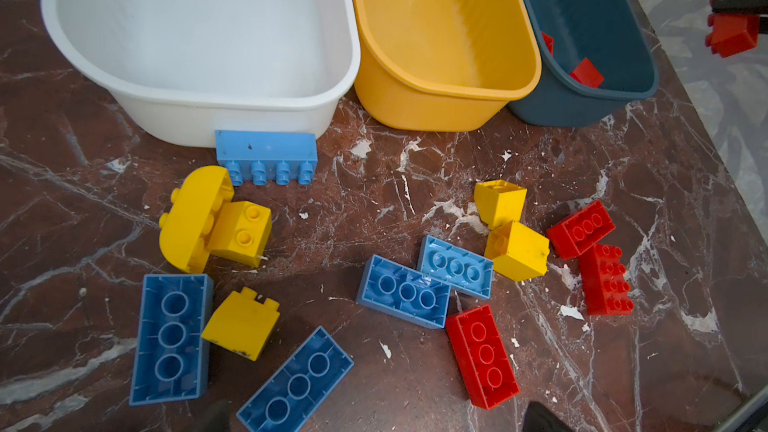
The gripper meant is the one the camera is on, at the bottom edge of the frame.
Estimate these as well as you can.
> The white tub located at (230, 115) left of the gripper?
Yes
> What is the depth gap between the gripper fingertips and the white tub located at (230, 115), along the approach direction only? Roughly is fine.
13cm
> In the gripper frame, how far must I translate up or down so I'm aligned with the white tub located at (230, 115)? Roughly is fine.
Up 8cm
